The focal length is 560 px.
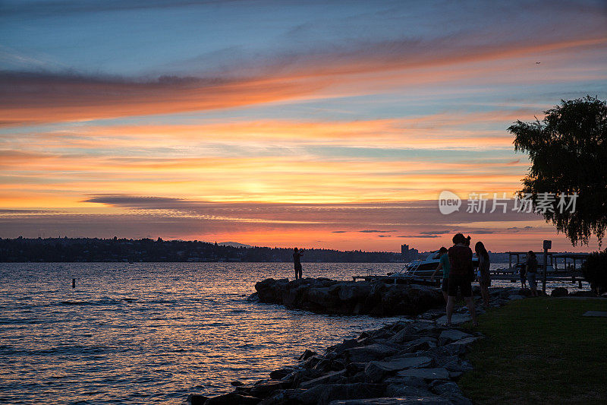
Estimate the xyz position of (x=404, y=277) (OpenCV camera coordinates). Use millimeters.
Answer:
(8412, 6285, 46500)

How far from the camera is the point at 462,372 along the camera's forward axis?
10.6m

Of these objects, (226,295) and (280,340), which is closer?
(280,340)

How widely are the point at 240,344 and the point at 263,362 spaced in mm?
4981

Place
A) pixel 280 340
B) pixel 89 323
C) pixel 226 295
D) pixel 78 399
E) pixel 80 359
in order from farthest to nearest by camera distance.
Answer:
pixel 226 295, pixel 89 323, pixel 280 340, pixel 80 359, pixel 78 399

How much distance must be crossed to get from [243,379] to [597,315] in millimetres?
11803

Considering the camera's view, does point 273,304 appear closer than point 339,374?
No

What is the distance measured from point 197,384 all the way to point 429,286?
2854 centimetres

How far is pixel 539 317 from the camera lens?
18672 millimetres

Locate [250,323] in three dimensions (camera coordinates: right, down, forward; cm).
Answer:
(-333, 761, 3506)

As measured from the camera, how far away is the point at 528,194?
130 ft

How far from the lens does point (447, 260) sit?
1817 cm

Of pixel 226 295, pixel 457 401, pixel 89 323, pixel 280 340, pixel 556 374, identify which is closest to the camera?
pixel 457 401

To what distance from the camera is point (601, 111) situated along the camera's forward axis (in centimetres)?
3831

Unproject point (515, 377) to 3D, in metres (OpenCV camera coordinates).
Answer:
(3.88, 3.19, 10.16)

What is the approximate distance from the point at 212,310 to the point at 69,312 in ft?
36.5

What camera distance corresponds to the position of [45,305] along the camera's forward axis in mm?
50062

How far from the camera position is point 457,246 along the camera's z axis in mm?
15406

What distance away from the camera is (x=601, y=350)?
1215 cm

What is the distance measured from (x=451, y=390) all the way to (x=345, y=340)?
33.9 ft

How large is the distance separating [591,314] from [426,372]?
1091cm

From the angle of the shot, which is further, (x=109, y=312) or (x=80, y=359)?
(x=109, y=312)

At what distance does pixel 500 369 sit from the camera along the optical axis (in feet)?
35.6
